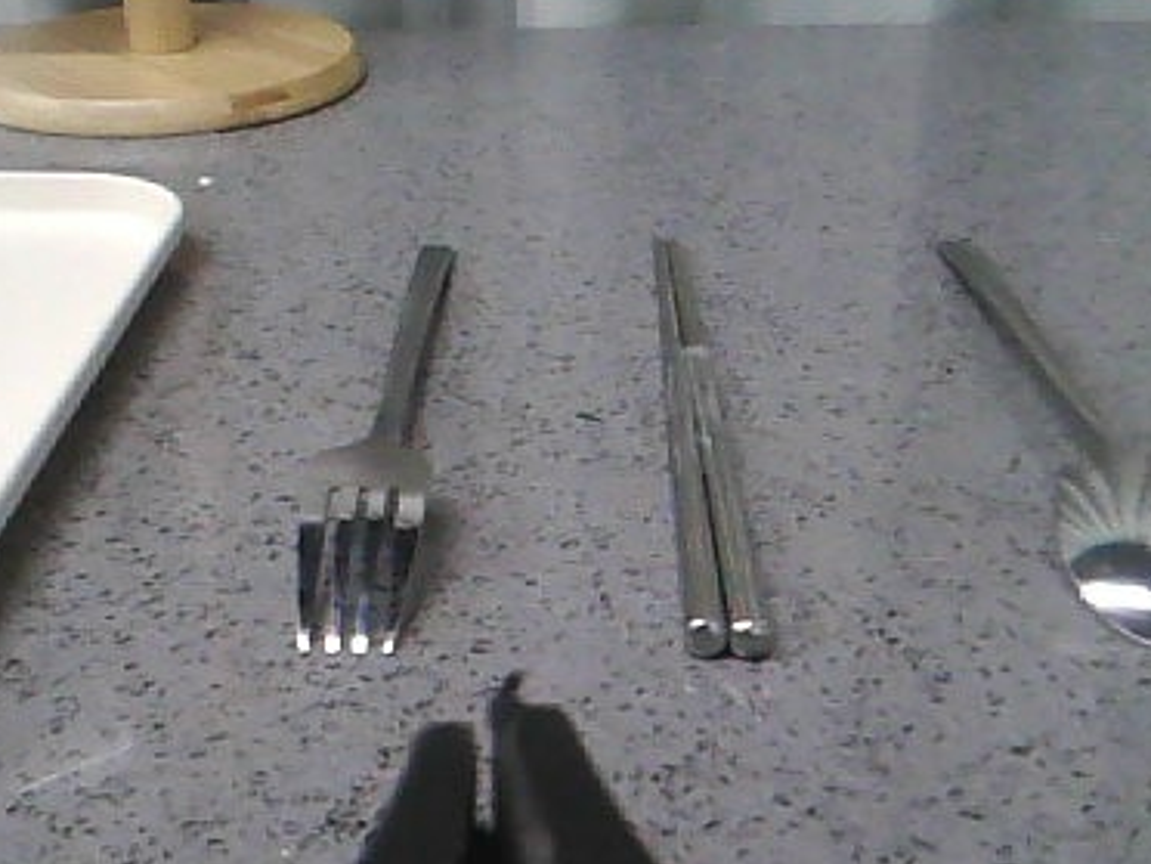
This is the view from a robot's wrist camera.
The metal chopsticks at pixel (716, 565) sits 28.4cm from the camera.
